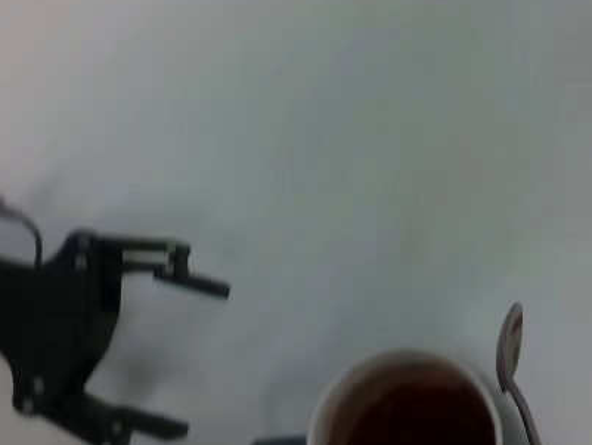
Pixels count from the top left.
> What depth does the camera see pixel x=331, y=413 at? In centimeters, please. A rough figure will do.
38cm.
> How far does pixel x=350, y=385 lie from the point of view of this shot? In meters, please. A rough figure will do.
0.39m.
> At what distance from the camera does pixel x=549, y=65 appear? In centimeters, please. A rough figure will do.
51cm.
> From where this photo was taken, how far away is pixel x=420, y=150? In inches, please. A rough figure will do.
20in.
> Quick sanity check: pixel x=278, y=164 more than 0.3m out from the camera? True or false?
True.
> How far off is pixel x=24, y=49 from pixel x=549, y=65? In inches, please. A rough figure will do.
14in.
